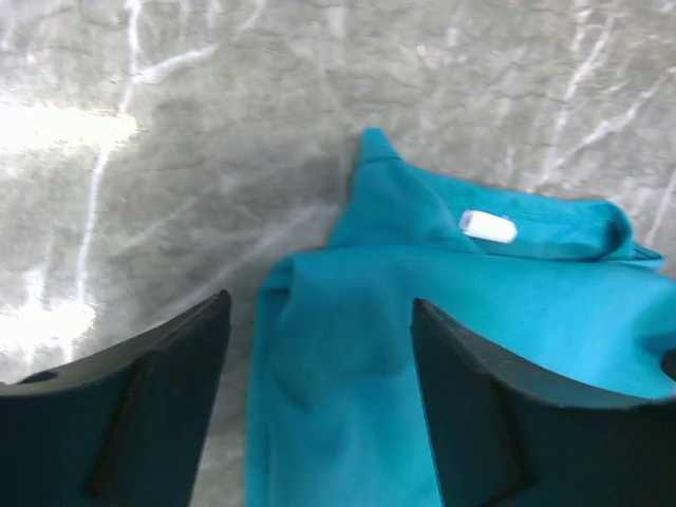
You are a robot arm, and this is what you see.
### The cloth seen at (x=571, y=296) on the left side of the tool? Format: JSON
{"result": false}

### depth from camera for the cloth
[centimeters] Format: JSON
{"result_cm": 19.1}

